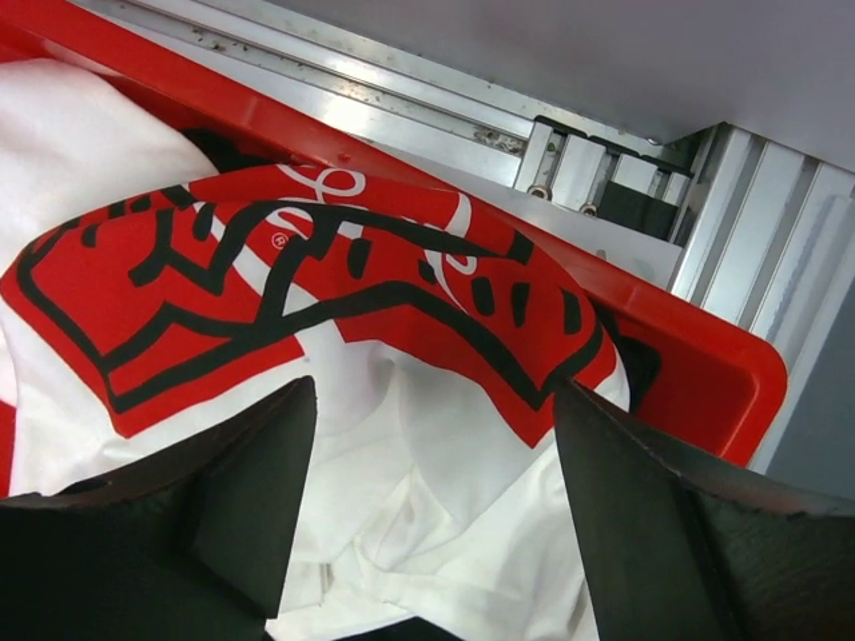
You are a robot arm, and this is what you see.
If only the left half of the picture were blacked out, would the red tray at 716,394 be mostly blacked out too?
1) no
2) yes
1) no

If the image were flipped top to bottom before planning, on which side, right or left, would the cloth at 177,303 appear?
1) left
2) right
1) left

